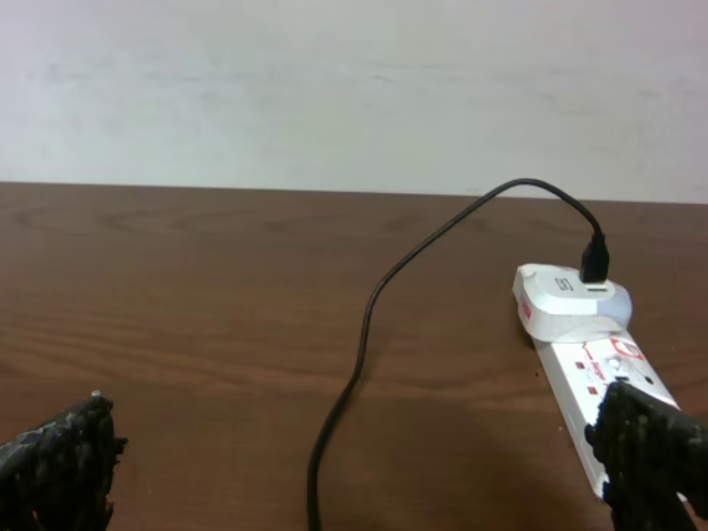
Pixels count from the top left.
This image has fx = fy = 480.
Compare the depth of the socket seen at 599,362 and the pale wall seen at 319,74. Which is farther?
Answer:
The pale wall.
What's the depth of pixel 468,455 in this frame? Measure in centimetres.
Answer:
~28.1 cm.
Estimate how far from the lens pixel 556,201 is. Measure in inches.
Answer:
~22.7 in.
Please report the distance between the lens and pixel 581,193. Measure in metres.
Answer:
~0.573 m.
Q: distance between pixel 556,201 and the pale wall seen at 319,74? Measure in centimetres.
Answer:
~31.6 cm.
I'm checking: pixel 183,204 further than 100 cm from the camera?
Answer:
Nope.
